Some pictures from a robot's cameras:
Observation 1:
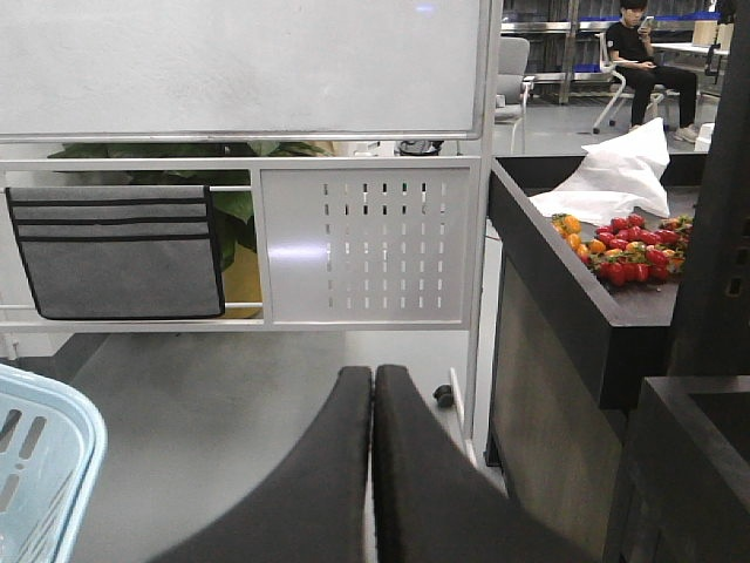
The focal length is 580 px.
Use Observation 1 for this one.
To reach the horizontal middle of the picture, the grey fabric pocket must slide right.
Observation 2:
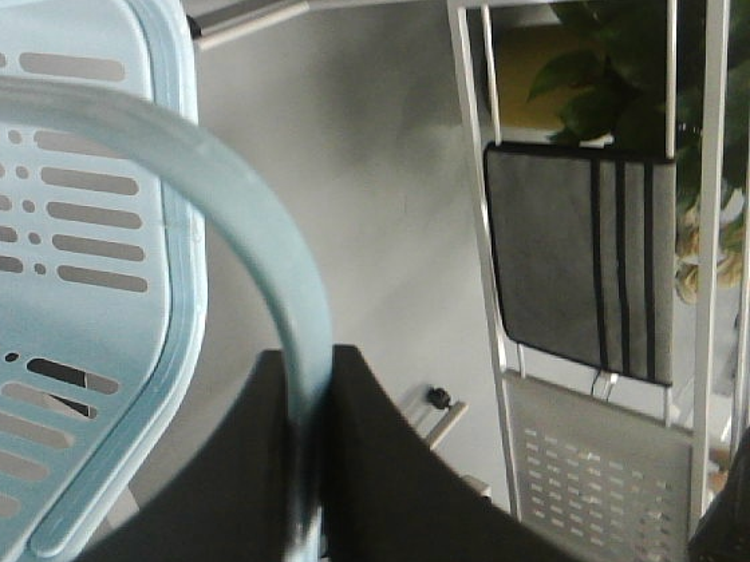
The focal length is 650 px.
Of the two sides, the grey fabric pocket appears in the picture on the right.
